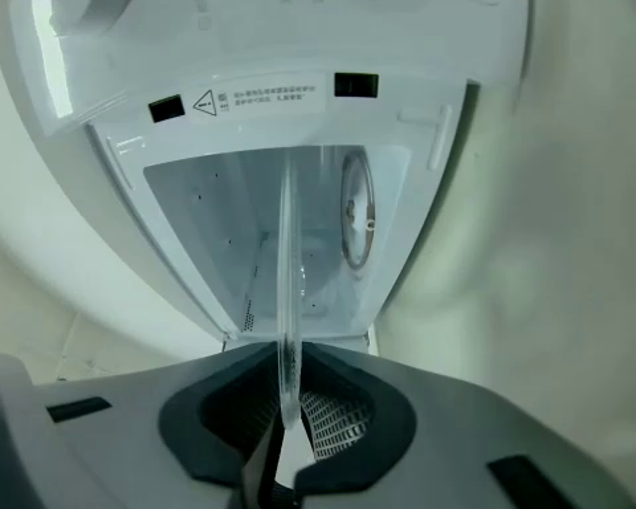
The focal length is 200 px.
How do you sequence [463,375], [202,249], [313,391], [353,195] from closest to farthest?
[313,391], [463,375], [202,249], [353,195]

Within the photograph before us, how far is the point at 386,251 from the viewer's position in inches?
7.10

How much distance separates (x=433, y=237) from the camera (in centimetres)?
17.5

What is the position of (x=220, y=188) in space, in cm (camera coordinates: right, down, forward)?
(-14.1, -9.6, 26.2)

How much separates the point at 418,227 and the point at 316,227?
14.06 inches

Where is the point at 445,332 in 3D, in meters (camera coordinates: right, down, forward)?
(0.111, 0.067, 0.155)

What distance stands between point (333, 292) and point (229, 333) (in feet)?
0.67

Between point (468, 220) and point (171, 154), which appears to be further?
point (468, 220)

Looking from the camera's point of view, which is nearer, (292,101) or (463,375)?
(292,101)

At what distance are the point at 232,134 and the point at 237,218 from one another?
265 mm

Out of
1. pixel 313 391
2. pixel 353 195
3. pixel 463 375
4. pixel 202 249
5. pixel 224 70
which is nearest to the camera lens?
pixel 224 70

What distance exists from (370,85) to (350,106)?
0.01 meters

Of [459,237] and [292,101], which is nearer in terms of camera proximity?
[292,101]

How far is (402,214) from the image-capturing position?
0.487 feet

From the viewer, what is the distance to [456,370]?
0.13m

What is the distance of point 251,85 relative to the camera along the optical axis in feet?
0.24

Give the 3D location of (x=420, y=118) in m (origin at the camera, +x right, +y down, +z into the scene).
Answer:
(0.058, -0.074, 0.092)

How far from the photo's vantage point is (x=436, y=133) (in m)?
0.10

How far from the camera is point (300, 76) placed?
7.3 centimetres

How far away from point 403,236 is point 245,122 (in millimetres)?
144

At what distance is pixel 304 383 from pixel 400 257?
13.8 cm

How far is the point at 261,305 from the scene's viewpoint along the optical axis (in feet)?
1.15

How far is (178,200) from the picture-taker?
0.15 meters
